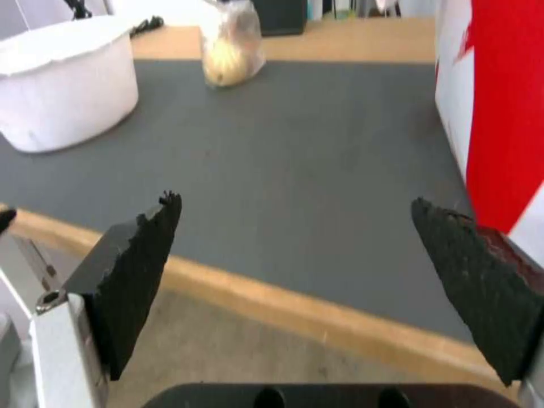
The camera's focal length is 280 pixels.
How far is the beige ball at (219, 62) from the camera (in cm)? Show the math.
Actual span ≈ 7.8 cm
Edges: (203, 62), (247, 62)
Apparent span = 247 - 203 = 44 px
Depth = focal length · actual span / apparent span = 280 · 7.8 / 44 = 49.6 cm
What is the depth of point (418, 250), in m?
0.245
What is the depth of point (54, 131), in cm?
39.6
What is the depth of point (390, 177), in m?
0.310
